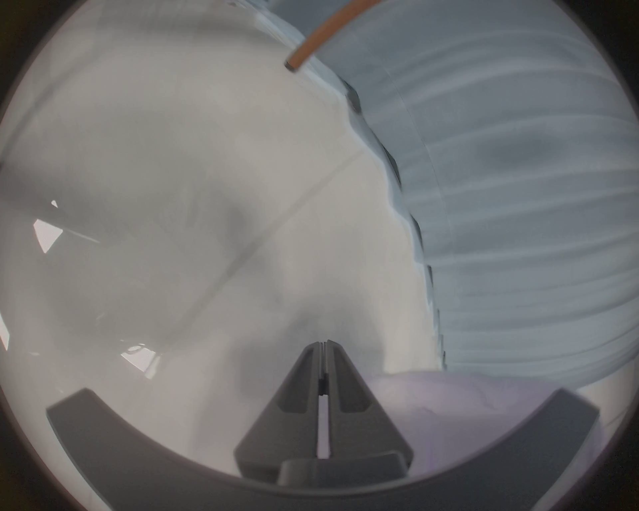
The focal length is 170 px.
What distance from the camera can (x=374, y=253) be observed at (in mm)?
294

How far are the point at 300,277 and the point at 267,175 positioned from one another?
0.105 metres

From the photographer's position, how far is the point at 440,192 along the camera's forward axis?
1.013ft

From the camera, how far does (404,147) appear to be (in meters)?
0.353

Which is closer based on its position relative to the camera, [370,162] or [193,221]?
[193,221]

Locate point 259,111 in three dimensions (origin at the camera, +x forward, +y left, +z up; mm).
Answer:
(152, 67, 161)

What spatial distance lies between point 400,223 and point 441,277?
11.60 inches

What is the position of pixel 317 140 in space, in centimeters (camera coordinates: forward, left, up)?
(22.1, 0.2, 16.7)

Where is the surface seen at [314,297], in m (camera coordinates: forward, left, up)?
(0.180, 0.005, -0.044)

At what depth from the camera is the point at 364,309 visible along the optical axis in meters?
0.249

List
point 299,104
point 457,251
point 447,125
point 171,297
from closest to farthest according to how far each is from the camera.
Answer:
point 171,297 < point 299,104 < point 447,125 < point 457,251

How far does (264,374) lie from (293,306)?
0.067 meters

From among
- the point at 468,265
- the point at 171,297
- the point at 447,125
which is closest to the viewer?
the point at 171,297

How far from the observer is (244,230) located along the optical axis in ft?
0.437

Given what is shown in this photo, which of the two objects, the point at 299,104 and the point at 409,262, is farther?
the point at 409,262

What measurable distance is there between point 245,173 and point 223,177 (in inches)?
0.85

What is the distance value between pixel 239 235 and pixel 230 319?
2.59 inches

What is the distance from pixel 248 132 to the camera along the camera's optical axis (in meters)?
0.142

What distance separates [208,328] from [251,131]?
18.2 cm

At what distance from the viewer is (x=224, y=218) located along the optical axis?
122mm

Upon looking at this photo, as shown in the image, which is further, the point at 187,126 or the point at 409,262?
the point at 409,262

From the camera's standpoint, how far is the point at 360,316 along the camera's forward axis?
0.788 feet

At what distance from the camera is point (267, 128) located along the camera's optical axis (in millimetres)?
159
